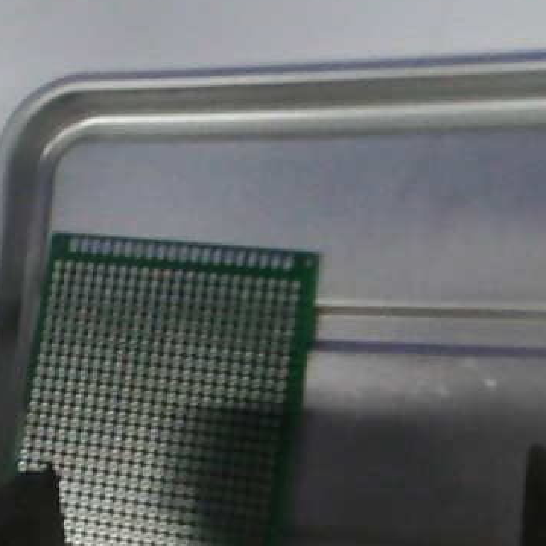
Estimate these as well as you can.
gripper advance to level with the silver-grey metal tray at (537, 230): 0.048 metres
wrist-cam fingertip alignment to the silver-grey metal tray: Right: 0.048 metres; up: 0.034 metres
